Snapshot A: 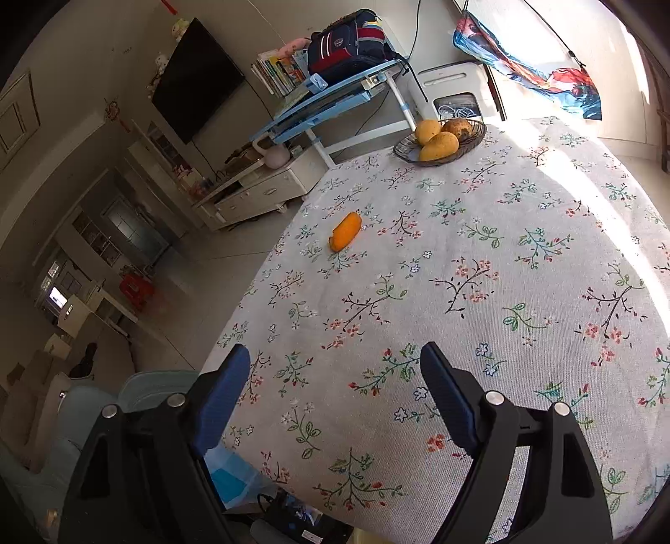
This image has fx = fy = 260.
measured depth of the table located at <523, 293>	5.5 inches
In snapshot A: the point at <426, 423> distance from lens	4.9 inches
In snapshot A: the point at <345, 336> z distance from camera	8.0 inches
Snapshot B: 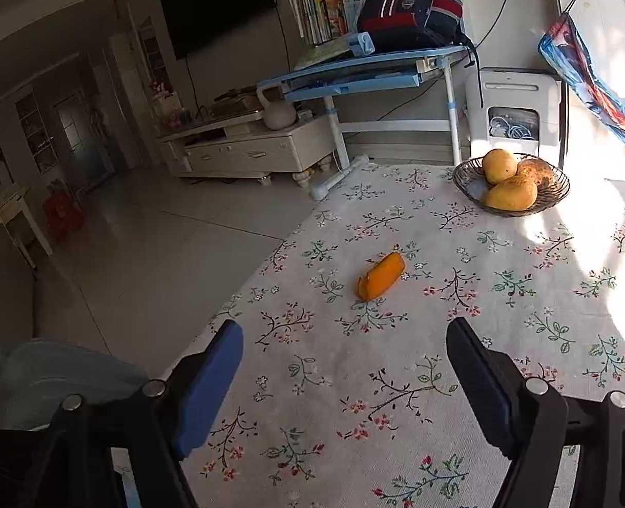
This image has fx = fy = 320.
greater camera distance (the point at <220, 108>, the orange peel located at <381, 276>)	The point at <220, 108>
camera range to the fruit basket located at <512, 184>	11.1 inches
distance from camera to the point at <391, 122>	48.1 inches
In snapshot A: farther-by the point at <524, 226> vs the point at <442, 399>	3.5 inches
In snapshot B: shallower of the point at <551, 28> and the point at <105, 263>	The point at <551, 28>
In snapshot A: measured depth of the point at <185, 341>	55.6 inches
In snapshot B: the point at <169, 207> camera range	80.5 inches
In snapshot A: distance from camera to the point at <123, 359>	65.5 inches
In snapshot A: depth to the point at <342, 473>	4.9 inches
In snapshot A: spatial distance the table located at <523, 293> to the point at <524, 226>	2.7 inches
